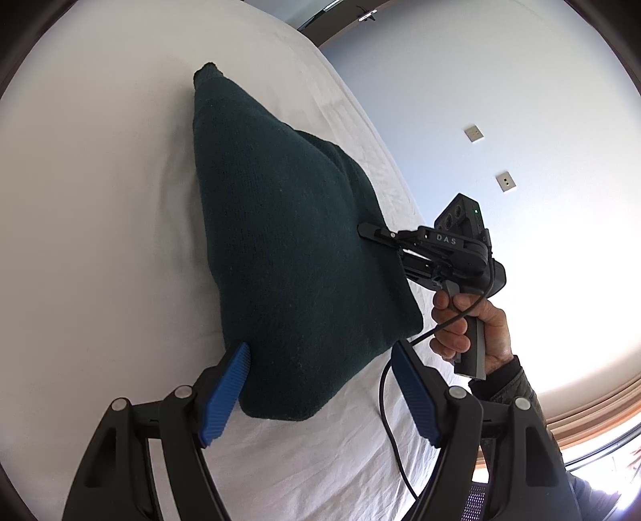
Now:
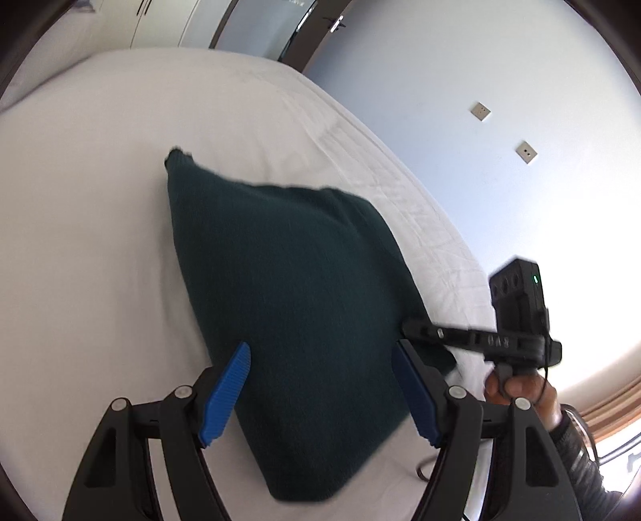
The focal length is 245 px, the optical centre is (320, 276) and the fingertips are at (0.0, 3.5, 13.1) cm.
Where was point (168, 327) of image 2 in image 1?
[163, 225]
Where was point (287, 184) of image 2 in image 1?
[297, 129]
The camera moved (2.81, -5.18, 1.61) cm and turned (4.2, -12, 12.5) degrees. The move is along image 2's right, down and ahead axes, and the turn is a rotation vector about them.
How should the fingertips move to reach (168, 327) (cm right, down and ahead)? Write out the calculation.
Same point in image 1: (163, 225)
Lens distortion: too large to triangulate
Depth ≈ 15.7 cm
Right of the camera ≈ -11.6 cm
Down from the camera ≈ 3.9 cm
From the fingertips = (right, down, depth) − fingertips = (-11.6, 3.9, 15.7) − (0.0, 3.5, 13.1) = (-11.6, 0.4, 2.6) cm
Between the fingers? no
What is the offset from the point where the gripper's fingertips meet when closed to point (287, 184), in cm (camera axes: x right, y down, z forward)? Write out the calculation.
Same point in image 1: (297, 129)
Lens distortion: too large to triangulate
Depth ≈ 30.3 cm
Right of the camera ≈ -4.4 cm
Down from the camera ≈ -11.9 cm
From the fingertips = (right, down, depth) − fingertips = (-4.4, -11.9, 30.3) − (0.0, 3.5, 13.1) = (-4.4, -15.4, 17.2) cm
Between the fingers? no
